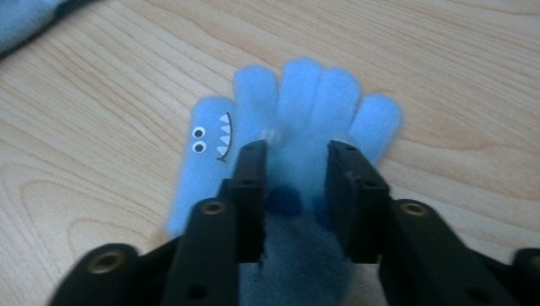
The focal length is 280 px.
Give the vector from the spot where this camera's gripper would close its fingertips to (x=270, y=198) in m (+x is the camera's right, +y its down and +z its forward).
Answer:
(-0.008, 0.008, -0.022)

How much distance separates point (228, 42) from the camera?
0.151m

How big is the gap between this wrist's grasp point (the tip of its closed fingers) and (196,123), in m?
0.045

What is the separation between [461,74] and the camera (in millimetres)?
140

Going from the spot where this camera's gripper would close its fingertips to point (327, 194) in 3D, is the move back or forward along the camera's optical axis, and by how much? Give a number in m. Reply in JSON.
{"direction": "back", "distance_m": 0.020}

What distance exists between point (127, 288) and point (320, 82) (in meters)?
0.109

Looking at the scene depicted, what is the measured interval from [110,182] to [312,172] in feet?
0.278

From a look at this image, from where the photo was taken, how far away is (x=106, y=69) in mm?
143

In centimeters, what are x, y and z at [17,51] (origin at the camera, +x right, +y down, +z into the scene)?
(-13.7, -5.5, 14.9)

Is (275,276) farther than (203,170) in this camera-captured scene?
No

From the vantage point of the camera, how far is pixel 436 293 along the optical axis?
1.83 inches

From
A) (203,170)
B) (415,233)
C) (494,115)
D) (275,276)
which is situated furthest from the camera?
(494,115)

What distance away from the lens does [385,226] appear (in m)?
0.071

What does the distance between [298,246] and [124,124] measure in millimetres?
98

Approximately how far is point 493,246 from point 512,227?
1.2cm

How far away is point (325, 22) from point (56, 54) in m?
0.149

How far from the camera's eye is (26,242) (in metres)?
0.106

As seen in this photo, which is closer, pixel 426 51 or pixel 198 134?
pixel 198 134

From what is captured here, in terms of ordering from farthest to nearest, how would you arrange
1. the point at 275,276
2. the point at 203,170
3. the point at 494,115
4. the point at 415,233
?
the point at 494,115, the point at 203,170, the point at 275,276, the point at 415,233

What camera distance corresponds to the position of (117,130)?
127mm

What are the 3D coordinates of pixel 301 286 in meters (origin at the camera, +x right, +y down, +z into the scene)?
(0.009, 0.040, 0.082)

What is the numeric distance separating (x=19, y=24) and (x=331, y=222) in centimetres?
18.3

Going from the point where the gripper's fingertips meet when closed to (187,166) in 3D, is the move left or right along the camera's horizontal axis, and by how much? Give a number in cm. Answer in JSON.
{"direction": "left", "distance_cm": 4.1}

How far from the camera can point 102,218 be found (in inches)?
4.32

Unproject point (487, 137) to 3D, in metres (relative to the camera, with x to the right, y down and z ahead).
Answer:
(0.098, -0.007, 0.124)

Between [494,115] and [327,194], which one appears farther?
[494,115]

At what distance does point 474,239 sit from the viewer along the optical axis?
0.105m
